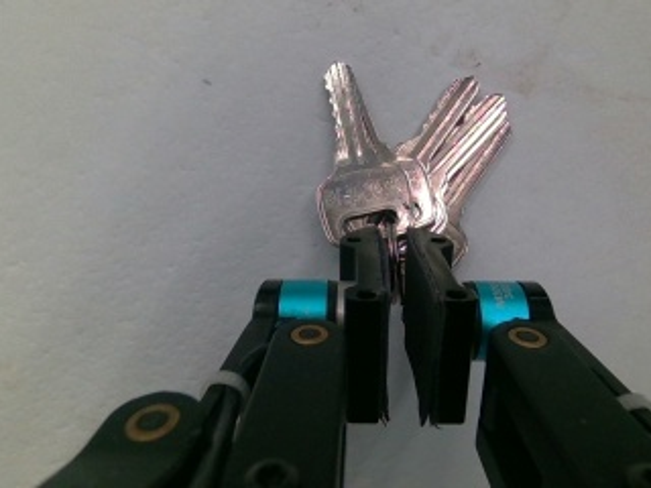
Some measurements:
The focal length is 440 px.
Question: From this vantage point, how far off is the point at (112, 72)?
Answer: 12.9 centimeters

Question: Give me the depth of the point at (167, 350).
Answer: 12.3 centimeters

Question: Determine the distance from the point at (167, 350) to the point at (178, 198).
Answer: 4.2 centimeters

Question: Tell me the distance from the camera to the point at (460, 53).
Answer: 12.3 centimeters

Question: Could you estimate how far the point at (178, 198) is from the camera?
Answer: 12.6 centimeters

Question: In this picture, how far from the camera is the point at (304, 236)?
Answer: 12.3 centimeters

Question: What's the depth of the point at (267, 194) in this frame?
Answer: 12.4 centimeters

